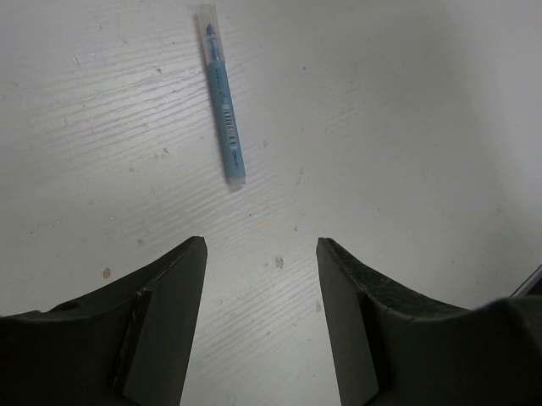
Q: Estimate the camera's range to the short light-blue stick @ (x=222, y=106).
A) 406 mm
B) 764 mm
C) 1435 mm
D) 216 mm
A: D
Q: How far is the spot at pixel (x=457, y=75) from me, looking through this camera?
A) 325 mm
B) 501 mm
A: A
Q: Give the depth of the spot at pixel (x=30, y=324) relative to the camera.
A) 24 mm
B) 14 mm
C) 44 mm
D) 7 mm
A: C
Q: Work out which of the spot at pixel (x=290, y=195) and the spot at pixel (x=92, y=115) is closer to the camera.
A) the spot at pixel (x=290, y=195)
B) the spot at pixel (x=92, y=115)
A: B
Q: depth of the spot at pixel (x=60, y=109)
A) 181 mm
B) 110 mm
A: A
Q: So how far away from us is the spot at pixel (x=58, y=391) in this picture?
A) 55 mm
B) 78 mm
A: A
